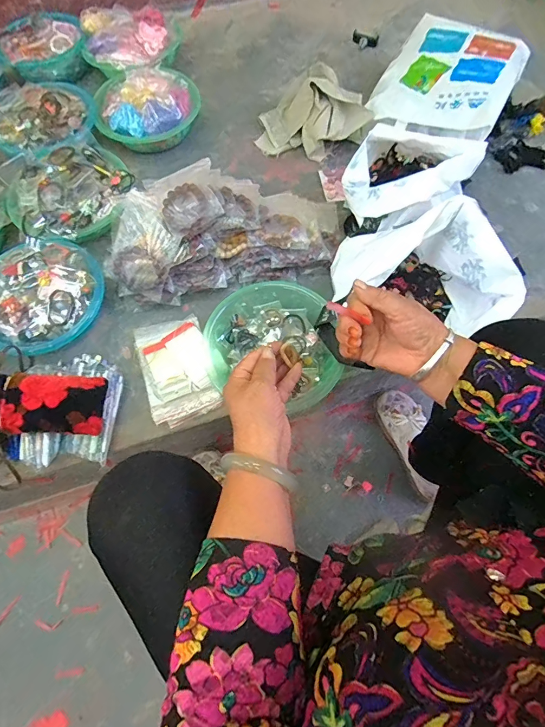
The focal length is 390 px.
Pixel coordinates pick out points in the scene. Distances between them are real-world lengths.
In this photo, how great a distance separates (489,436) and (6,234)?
2.840 ft

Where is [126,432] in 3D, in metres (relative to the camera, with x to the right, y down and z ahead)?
(-0.253, 0.120, 0.667)

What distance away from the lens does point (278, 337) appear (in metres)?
0.678

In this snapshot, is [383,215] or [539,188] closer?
[383,215]

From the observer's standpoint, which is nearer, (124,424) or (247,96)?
(124,424)

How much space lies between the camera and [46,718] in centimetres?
67.4

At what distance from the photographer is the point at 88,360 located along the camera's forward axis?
2.180 feet

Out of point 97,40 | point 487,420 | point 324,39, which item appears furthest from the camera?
point 324,39

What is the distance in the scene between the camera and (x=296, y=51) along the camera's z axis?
1.090m

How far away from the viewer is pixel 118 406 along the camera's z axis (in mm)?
674

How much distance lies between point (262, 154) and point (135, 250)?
42.8 cm

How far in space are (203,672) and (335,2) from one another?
1.574m

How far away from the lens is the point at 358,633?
25.2cm

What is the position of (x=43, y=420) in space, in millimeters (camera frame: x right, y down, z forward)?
(-355, 89, 598)

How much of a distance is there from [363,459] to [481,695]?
2.140ft

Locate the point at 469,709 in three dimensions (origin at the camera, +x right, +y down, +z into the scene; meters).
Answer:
(0.093, 0.164, 0.183)

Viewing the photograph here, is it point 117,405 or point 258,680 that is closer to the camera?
point 258,680

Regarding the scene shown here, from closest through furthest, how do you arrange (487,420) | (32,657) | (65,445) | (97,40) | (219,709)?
(219,709)
(487,420)
(65,445)
(32,657)
(97,40)

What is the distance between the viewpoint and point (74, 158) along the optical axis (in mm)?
790

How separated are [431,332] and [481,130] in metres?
0.633

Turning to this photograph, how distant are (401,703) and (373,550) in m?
0.204

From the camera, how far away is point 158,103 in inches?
32.50

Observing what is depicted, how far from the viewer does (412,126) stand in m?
0.820
